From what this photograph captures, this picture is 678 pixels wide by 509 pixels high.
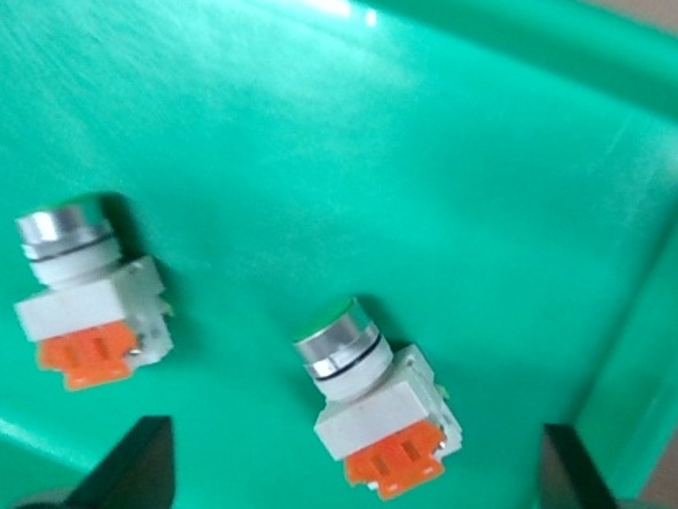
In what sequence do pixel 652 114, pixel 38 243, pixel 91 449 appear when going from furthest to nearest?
pixel 91 449
pixel 38 243
pixel 652 114

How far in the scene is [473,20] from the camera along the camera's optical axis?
187 mm

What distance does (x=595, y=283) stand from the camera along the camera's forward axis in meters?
0.213

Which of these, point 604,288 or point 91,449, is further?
point 91,449

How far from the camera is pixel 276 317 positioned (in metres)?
0.240

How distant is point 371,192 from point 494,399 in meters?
0.089

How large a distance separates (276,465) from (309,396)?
1.34 inches

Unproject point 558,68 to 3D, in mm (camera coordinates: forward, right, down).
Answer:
(192, 69, -59)

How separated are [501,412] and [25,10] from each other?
22.1 cm

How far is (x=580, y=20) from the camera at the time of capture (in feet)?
0.555

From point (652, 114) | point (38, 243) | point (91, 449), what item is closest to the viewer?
point (652, 114)

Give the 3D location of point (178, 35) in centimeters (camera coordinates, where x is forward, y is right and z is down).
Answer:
(21.7, -5.4, -7.4)

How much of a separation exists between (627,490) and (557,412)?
3.5 cm

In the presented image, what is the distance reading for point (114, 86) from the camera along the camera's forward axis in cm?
22.6

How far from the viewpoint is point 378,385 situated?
0.702 ft

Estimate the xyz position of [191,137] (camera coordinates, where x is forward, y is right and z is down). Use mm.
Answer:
(226, -51, -41)

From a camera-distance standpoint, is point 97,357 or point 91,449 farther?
point 91,449

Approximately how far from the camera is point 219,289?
0.242 meters

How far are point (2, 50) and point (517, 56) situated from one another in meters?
0.178

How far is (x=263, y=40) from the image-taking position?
0.694 feet

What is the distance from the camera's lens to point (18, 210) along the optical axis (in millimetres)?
248

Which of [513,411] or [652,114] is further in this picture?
[513,411]

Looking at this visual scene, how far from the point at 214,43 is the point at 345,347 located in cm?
11.1
